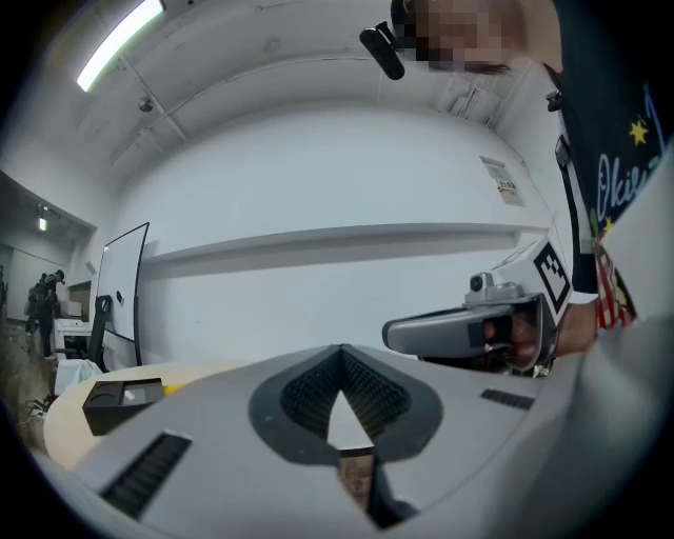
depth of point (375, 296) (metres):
0.902
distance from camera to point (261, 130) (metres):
1.076
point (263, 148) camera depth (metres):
1.008
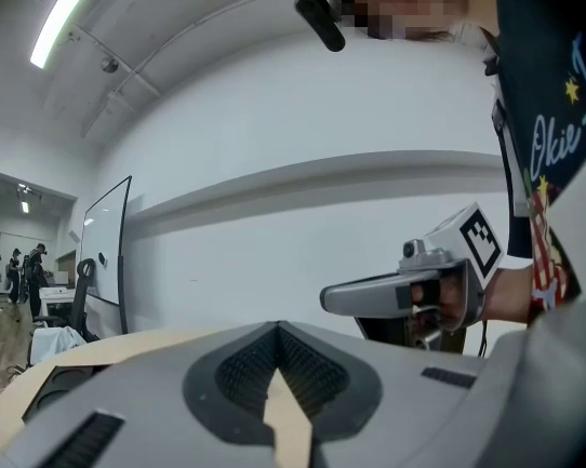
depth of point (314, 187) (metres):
0.825
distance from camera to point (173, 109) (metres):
1.064
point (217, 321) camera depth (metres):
0.792
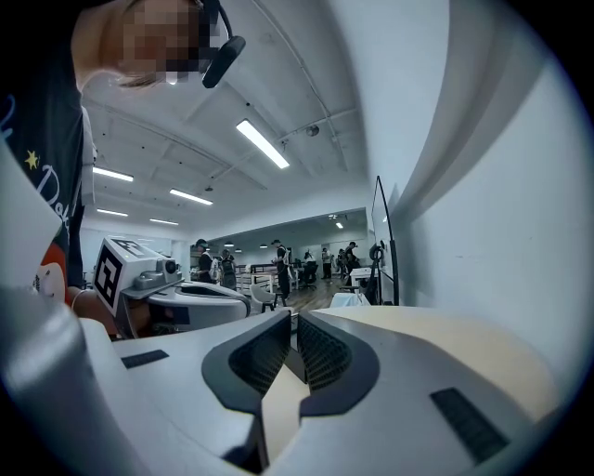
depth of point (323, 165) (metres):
3.045
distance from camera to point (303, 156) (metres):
2.670
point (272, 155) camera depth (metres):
2.107
